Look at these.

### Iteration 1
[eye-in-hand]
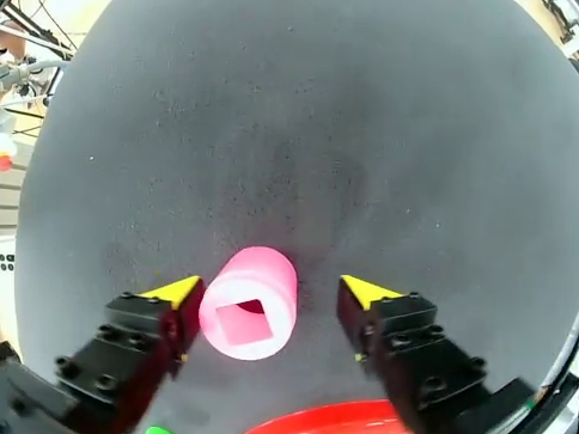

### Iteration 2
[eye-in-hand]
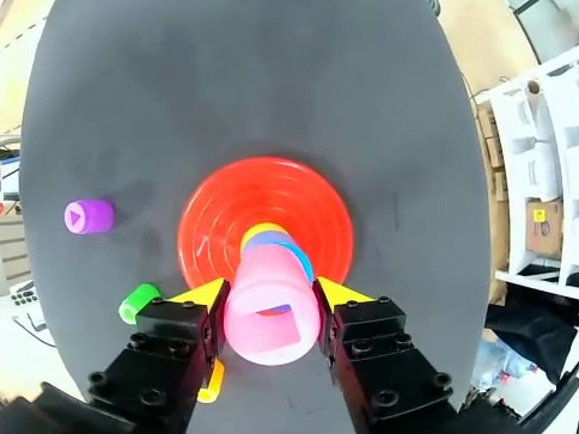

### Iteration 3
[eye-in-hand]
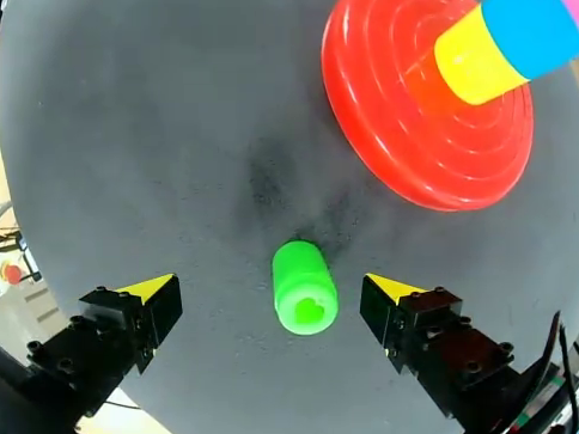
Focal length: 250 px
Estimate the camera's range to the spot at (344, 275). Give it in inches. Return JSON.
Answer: {"value_in": 5.5}
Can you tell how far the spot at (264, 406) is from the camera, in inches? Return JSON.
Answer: {"value_in": 6.0}
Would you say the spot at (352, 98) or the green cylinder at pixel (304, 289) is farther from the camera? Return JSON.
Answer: {"value": "spot at (352, 98)"}
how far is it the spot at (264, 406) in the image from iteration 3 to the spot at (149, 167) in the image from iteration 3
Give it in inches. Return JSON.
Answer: {"value_in": 7.4}
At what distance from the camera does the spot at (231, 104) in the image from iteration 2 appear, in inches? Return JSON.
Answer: {"value_in": 9.4}
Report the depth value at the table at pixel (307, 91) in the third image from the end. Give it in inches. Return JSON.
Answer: {"value_in": 5.0}
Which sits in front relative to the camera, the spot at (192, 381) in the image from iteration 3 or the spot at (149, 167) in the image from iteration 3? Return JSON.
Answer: {"value": "spot at (149, 167) in the image from iteration 3"}
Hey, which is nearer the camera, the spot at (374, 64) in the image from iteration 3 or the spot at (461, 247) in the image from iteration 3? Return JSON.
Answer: {"value": "spot at (374, 64) in the image from iteration 3"}
